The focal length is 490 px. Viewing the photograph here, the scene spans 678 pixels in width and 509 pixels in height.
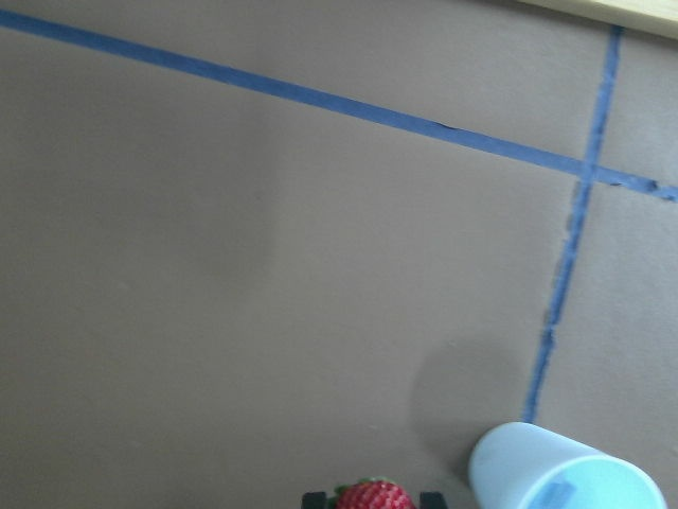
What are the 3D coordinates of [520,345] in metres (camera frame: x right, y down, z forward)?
(0.116, 0.056, 0.314)

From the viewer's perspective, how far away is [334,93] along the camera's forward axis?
30.3 centimetres

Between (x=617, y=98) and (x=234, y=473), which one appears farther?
(x=617, y=98)

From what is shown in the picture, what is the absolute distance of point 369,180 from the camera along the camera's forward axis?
305 millimetres

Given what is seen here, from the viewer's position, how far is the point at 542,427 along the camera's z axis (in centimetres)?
31.6

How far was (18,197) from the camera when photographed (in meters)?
0.286

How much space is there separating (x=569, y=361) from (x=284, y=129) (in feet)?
0.764

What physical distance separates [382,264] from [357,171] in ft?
0.196

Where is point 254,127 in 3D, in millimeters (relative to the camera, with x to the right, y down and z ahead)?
(-51, -78, 298)

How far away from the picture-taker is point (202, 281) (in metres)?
0.295

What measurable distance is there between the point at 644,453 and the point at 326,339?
22.4cm

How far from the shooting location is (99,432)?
289mm

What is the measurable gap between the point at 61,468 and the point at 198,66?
250mm

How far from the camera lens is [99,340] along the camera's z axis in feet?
0.949

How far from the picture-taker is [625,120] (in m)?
0.322

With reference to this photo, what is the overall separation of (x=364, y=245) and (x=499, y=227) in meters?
0.087

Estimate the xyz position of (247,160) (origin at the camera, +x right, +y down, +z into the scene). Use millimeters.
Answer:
(-56, -58, 298)

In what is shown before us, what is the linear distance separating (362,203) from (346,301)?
0.062 meters

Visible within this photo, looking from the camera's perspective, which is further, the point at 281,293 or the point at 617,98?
the point at 617,98

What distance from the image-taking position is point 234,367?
29.6 cm
